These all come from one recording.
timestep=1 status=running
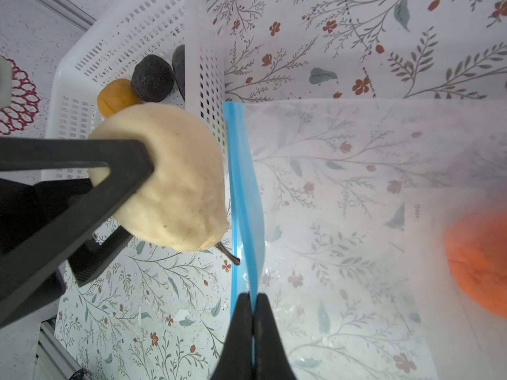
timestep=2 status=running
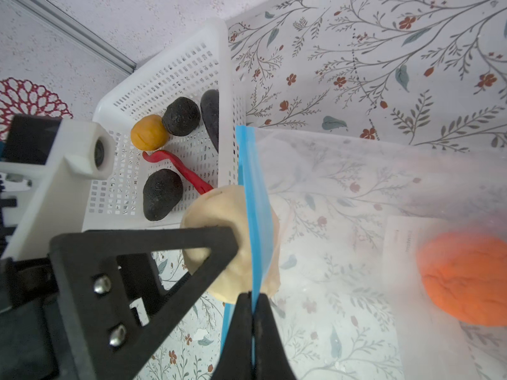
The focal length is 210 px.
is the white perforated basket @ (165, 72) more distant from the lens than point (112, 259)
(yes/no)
Yes.
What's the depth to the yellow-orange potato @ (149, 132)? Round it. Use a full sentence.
The z-distance from the camera to the yellow-orange potato @ (149, 132) is 40 cm.
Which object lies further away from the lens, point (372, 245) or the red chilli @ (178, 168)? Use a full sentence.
Between point (372, 245) and the red chilli @ (178, 168), the more distant from the lens is the red chilli @ (178, 168).
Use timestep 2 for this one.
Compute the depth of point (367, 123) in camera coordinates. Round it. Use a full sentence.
From the lens, point (367, 123) is about 25 cm away.
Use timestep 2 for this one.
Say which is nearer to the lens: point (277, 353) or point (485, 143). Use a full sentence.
Between point (277, 353) and point (485, 143), the one closer to the camera is point (277, 353).
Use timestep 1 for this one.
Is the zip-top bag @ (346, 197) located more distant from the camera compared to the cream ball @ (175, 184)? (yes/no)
Yes.
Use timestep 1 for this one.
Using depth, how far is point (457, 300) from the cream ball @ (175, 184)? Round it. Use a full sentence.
Going straight from point (457, 300) to the cream ball @ (175, 184) covers 22 cm.
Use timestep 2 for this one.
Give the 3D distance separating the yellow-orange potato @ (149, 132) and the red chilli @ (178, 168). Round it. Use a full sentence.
In the real scene, the yellow-orange potato @ (149, 132) and the red chilli @ (178, 168) are separated by 9 cm, point to point.
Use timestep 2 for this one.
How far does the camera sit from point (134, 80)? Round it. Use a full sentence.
The camera is separated from point (134, 80) by 36 cm.
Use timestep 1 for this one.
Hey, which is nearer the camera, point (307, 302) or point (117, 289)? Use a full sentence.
Between point (307, 302) and point (117, 289), the one closer to the camera is point (307, 302).
